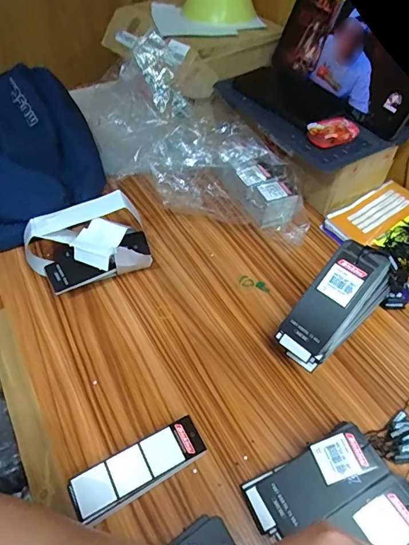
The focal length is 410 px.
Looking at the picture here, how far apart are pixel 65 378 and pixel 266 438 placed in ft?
0.732

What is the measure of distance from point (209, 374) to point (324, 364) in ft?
0.430

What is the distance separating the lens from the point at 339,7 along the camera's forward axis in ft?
1.918

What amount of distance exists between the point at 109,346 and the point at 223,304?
0.150 meters

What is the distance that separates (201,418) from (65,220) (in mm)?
274

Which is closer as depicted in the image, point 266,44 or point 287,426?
point 287,426

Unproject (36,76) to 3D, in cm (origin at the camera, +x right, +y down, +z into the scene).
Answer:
(-27.4, -31.9, 66.0)

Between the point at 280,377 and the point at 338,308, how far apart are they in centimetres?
10.5

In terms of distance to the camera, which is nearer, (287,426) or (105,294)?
(287,426)

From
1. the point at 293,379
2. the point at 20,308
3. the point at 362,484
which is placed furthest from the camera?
the point at 20,308

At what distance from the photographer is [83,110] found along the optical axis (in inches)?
31.42

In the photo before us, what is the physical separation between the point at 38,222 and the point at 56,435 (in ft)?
0.801

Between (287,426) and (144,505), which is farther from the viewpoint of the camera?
(287,426)

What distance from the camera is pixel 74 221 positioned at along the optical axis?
47.6cm

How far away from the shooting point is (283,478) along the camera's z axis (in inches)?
14.47

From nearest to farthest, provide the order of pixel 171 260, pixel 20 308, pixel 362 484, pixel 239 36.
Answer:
pixel 362 484 < pixel 20 308 < pixel 171 260 < pixel 239 36

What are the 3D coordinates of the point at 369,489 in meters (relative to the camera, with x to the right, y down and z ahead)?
(0.144, 0.189, 0.352)

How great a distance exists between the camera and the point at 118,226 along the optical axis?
0.476m

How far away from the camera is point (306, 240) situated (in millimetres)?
573

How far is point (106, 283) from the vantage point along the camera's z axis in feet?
1.746

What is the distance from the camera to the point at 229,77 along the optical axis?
683 mm

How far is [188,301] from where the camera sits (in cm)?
51.3

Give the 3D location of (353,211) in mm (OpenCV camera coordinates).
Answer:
(224, -92, 608)
